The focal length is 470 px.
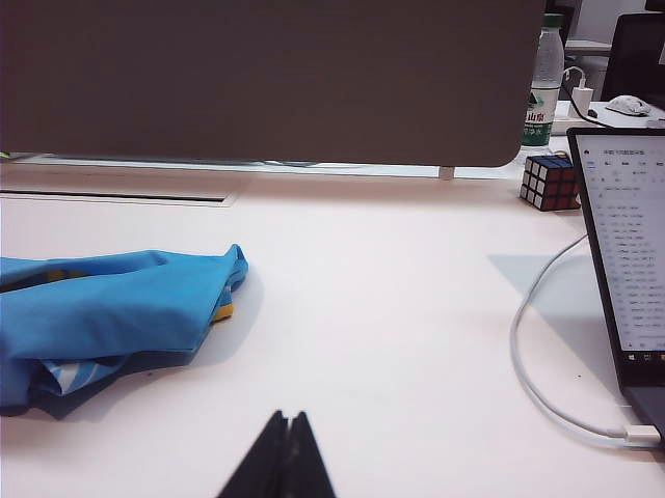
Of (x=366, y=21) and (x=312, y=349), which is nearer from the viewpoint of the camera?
(x=312, y=349)

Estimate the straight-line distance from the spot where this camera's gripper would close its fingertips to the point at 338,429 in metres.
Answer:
0.221

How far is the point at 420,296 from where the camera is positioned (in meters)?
0.443

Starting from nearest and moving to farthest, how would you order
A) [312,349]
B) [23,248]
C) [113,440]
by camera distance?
[113,440] → [312,349] → [23,248]

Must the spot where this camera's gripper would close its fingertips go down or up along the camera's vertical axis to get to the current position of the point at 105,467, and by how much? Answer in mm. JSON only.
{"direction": "down", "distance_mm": 90}

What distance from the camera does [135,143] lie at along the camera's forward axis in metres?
0.737

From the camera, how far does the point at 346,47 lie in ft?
2.100

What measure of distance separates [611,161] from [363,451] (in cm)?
29.8

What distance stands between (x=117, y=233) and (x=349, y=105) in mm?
355

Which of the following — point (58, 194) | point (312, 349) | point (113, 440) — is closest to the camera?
point (113, 440)

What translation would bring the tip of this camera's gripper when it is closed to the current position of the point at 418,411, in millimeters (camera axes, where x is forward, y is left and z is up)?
(220, -62, -72)

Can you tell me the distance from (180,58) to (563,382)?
2.031 ft

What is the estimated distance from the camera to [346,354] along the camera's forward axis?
367 mm

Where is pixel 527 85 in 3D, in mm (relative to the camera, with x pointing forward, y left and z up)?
(648, -258, 221)

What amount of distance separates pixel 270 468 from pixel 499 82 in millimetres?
669

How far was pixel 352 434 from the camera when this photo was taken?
29.9 centimetres

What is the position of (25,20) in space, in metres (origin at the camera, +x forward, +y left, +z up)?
(0.654, 0.435, 0.317)

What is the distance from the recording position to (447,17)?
24.14 inches

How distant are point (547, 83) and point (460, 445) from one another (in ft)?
2.199

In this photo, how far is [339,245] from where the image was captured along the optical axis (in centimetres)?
53.4

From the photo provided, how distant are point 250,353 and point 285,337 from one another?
1.22 inches

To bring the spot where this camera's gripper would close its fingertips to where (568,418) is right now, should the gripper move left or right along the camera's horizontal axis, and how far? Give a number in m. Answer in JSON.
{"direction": "right", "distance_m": 0.159}

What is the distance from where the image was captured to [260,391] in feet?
1.084

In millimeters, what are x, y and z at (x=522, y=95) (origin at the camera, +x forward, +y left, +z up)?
(656, -254, 210)

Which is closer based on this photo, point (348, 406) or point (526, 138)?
point (348, 406)

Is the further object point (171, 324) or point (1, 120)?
point (1, 120)

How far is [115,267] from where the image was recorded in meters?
0.413
